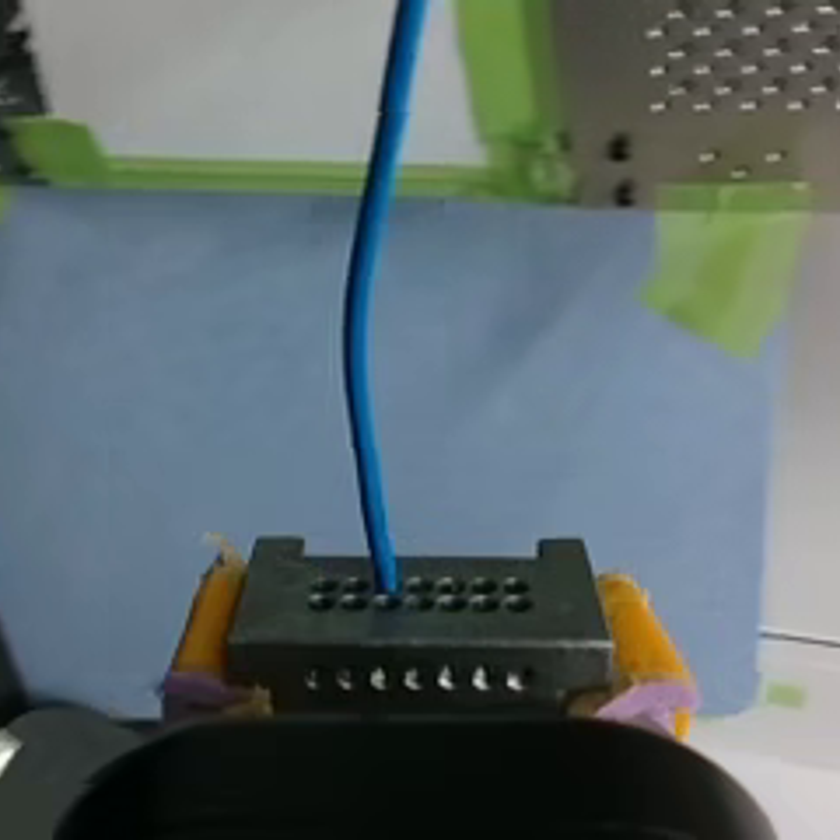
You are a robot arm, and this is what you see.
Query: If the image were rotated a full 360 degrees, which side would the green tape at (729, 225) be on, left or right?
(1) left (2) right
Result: 2
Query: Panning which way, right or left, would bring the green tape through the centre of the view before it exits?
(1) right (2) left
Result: 1
